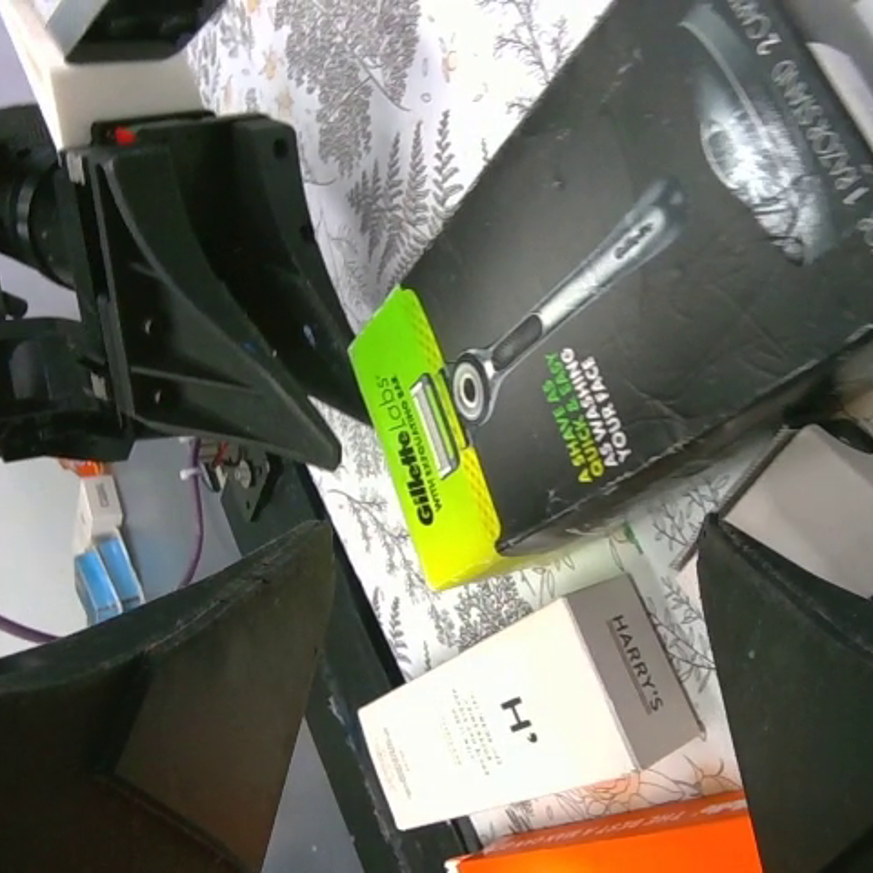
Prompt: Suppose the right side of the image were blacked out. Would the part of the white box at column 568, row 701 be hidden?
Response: yes

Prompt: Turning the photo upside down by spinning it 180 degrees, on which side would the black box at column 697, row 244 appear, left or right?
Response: left

